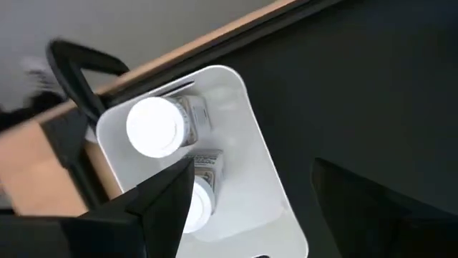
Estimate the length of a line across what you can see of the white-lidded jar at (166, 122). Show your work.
Actual size ≈ 3.8 cm
Edges: (160, 98), (174, 150)
Apparent size = √((174 − 160)² + (150 − 98)²) = 54 px
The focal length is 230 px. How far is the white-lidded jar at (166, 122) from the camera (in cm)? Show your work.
Depth = focal length × actual size / apparent size = 230 × 3.8 / 54 = 16.2 cm
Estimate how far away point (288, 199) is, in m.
0.279
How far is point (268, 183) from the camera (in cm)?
27.7
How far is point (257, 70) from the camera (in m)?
0.263
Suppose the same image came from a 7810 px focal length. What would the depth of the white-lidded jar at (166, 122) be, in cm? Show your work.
Depth = focal length × actual size / apparent size = 7810 × 3.8 / 54 = 549.6 cm
